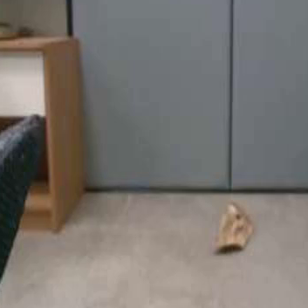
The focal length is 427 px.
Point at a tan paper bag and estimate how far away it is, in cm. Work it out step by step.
Pixel: (234, 228)
Edge pixels: (231, 251), (240, 208)
Apparent size = √((240 − 231)² + (251 − 208)²) = 44 px
Real size ≈ 13.5 cm
Depth = focal length × real size ÷ apparent size = 427 × 13.5 ÷ 44 = 131.0 cm
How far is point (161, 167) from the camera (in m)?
1.59
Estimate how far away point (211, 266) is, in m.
1.12
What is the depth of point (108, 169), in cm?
160.1
